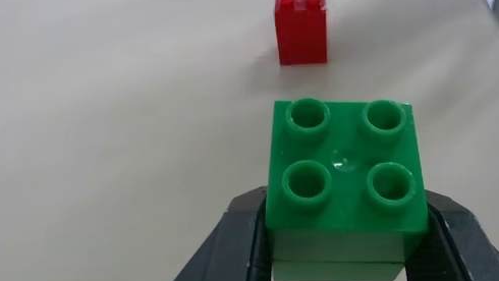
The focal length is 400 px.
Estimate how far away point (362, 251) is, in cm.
9.0
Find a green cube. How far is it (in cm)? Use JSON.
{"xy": [347, 177], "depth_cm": 8.5}
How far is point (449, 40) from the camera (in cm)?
28.7
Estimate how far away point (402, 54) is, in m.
0.28
